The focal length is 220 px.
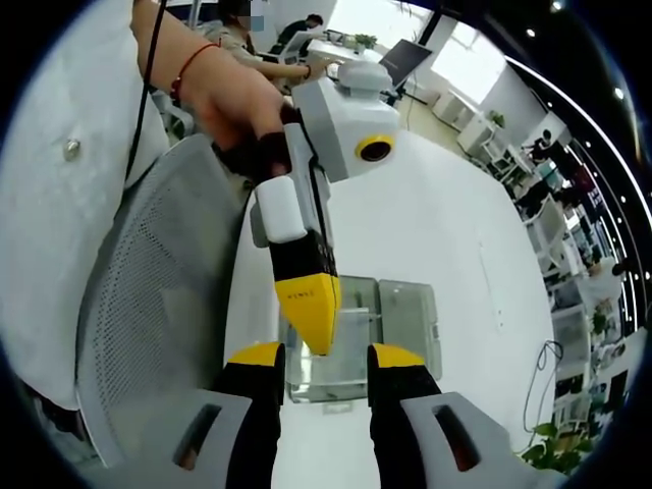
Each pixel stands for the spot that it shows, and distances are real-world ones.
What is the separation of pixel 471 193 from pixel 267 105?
77.8cm

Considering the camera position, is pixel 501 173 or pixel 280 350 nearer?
pixel 280 350

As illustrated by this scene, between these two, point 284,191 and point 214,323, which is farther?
point 214,323

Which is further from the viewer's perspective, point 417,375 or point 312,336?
point 312,336

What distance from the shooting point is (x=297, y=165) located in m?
0.108

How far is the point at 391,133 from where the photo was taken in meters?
0.125

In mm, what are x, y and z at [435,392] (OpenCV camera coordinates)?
(38, 51, 56)

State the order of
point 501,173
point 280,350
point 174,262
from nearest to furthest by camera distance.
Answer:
1. point 280,350
2. point 174,262
3. point 501,173

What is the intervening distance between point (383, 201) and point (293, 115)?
361 mm

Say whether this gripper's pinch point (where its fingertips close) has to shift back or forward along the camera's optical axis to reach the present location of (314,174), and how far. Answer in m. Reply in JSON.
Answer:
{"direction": "forward", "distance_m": 0.026}

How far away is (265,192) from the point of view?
0.103 metres

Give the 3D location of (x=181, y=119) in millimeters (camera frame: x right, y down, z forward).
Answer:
(-638, -570, 660)

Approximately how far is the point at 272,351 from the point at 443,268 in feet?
1.376

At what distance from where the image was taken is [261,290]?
286mm

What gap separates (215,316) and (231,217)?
0.501ft

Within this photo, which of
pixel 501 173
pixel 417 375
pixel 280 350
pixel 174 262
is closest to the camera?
pixel 417 375

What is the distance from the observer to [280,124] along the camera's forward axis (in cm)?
11.1

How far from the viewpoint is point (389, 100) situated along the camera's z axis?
77.9 cm

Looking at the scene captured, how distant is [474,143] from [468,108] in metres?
1.122

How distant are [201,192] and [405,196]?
0.432 metres

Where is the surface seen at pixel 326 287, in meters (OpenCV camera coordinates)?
(0.000, 0.019, 0.107)

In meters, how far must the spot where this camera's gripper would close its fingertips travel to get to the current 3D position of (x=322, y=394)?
0.143

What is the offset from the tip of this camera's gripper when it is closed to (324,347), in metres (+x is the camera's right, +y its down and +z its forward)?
(-0.005, -0.006, -0.012)

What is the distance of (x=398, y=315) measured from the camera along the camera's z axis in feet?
0.988

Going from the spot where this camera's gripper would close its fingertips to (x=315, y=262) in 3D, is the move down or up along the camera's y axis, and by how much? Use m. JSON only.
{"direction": "up", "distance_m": 0.055}

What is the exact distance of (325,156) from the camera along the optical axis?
141mm

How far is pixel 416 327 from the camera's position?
30.3 cm
